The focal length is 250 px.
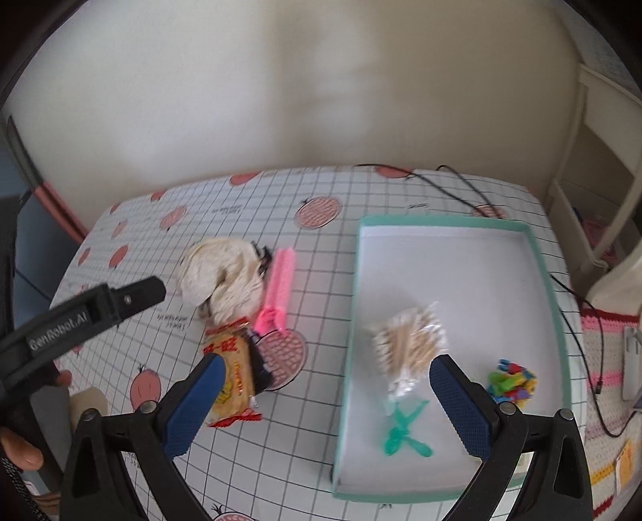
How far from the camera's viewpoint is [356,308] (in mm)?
256

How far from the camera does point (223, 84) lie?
340 millimetres

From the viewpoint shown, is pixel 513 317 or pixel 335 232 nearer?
pixel 513 317

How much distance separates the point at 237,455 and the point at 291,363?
0.384 ft

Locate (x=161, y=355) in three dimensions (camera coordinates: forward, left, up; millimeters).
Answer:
(267, 221, -98)

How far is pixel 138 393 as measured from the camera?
0.788 ft

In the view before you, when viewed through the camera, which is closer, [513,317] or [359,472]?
[359,472]

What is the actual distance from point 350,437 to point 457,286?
0.190 m

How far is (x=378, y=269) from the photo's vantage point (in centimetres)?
27.6

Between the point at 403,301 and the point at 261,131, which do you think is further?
the point at 261,131

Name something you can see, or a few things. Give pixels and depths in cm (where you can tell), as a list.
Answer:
- teal-rimmed tray (547, 289)
- bright block toy (511, 384): 15.0 cm

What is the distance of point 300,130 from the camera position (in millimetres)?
424

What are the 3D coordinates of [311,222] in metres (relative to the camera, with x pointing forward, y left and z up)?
(0.342, 0.021, 0.086)

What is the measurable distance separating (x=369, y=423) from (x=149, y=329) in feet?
1.058

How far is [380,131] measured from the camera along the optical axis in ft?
1.285

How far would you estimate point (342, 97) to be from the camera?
347mm

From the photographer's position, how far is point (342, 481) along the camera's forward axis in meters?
0.168

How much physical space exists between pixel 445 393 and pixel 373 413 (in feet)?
0.436
